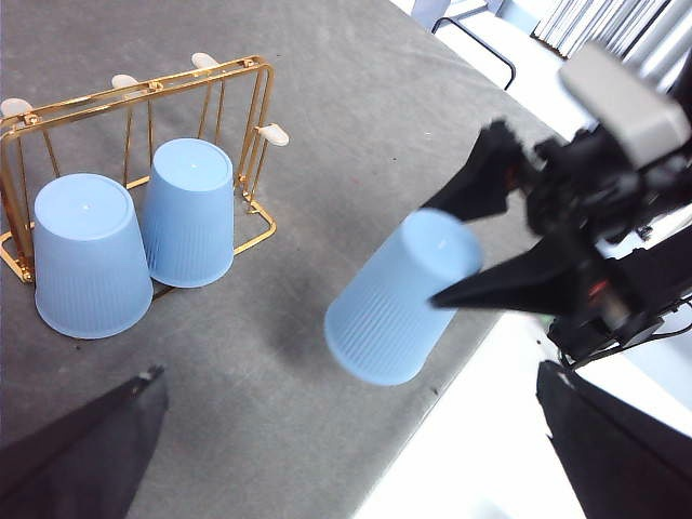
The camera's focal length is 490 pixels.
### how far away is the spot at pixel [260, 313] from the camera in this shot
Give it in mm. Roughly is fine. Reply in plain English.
Roughly 487 mm.

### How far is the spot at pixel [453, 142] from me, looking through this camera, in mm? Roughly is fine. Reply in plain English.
I'd estimate 793 mm.

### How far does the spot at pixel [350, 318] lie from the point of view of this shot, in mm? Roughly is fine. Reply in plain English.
Maybe 344 mm.

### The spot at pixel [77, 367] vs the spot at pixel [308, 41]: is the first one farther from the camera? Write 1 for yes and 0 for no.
0

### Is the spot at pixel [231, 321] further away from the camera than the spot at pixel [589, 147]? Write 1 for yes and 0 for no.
1

